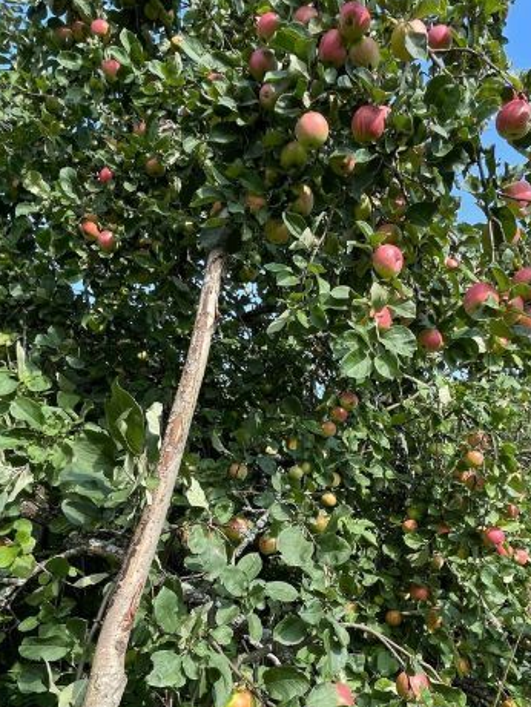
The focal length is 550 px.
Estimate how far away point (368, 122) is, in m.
1.193
